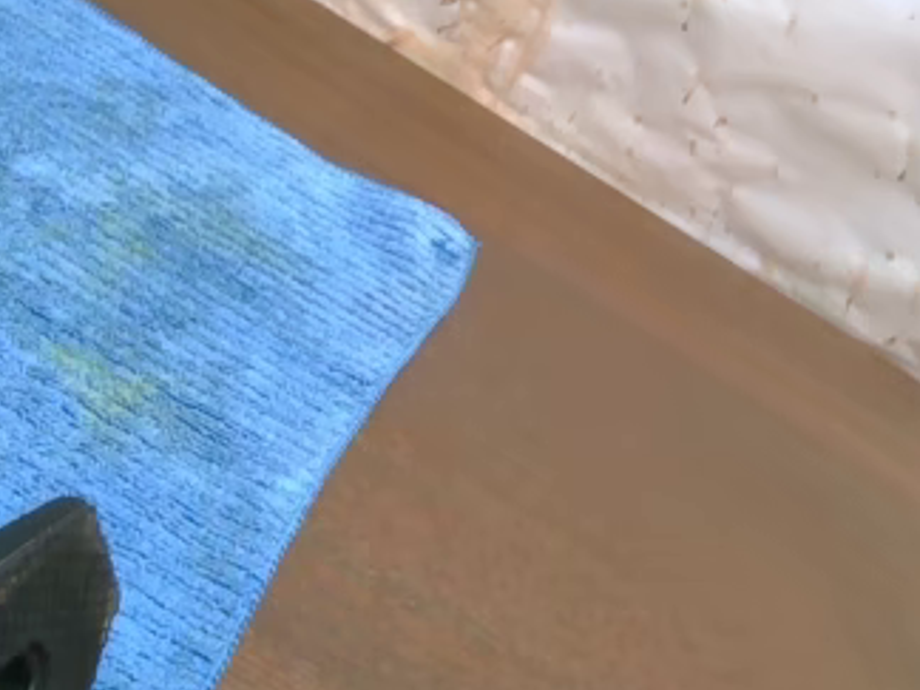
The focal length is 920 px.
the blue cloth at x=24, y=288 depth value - 31.1 centimeters.
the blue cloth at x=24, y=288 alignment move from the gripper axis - Left by 18.5 centimeters; down by 8.7 centimeters.
